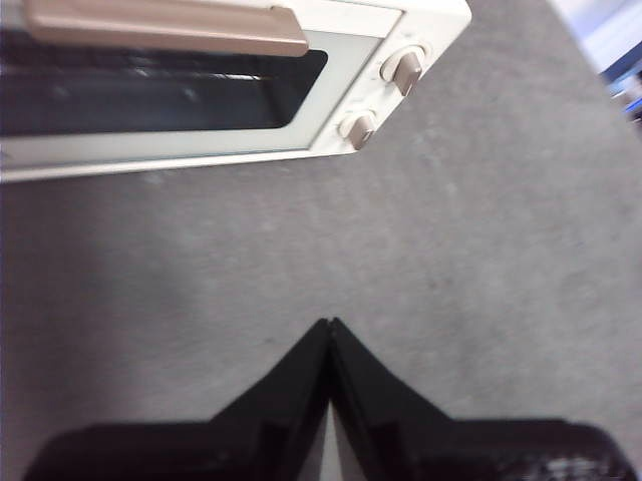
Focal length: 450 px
**Question:** What's the distance from the claw tips to the oven seen at (202, 90)?
A: 25 cm
B: 42 cm
C: 70 cm
**Answer:** A

